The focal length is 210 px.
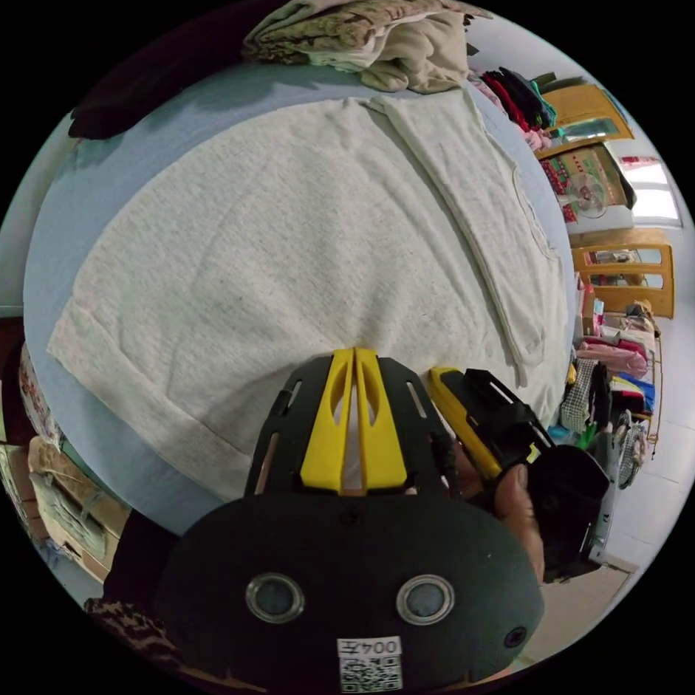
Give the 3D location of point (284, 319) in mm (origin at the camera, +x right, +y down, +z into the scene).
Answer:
(-46, -21, 148)

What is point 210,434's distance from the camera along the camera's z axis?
13.1cm

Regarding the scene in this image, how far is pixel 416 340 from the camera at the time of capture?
19.0 centimetres

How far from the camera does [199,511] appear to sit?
0.436ft

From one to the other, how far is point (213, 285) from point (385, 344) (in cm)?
14.4

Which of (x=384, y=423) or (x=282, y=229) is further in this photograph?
(x=282, y=229)

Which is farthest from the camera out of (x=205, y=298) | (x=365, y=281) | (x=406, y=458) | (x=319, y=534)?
(x=365, y=281)

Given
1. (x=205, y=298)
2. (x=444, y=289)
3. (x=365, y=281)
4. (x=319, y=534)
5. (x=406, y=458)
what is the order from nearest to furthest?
1. (x=319, y=534)
2. (x=406, y=458)
3. (x=205, y=298)
4. (x=365, y=281)
5. (x=444, y=289)

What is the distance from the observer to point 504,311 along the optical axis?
0.736ft

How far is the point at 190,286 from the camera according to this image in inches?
4.80

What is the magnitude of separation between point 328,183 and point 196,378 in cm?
19.0

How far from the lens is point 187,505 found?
129mm

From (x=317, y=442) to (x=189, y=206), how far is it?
189 mm

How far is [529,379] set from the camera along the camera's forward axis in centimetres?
27.6

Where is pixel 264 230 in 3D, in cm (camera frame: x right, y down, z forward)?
(-6.3, -8.9, 13.7)

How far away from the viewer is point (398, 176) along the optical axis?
17.0 cm

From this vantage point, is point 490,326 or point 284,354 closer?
point 284,354

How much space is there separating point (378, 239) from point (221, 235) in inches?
5.05

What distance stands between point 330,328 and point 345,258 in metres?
0.058

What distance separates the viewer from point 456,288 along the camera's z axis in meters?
0.204

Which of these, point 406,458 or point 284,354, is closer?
point 406,458

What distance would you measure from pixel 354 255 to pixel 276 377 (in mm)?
114

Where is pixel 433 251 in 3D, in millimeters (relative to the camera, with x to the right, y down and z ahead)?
(87, -98, 189)
